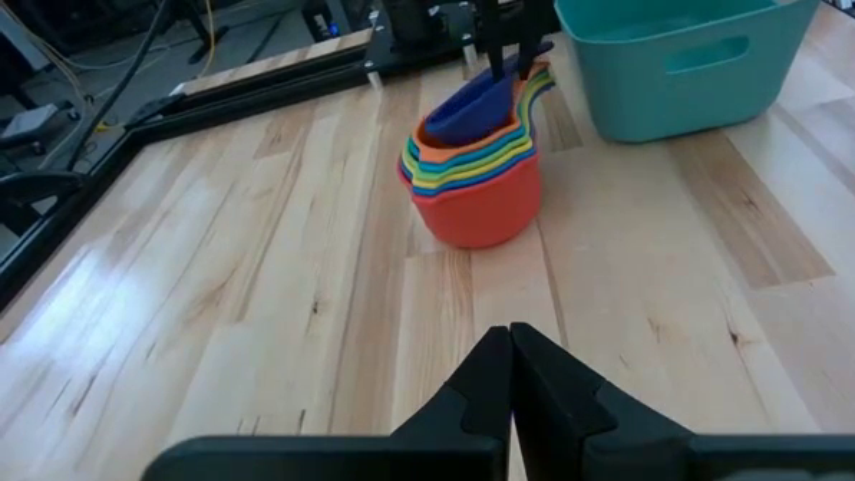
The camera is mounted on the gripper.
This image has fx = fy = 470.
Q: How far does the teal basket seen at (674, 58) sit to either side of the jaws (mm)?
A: right: 113 mm
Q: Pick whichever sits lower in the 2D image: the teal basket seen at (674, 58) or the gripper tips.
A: the gripper tips
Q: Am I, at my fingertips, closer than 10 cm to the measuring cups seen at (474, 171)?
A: no
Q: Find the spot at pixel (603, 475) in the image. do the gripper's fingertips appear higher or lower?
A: higher
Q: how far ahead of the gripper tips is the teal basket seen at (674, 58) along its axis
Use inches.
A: 7.8 in
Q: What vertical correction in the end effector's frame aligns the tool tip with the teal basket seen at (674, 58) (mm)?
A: up: 76 mm
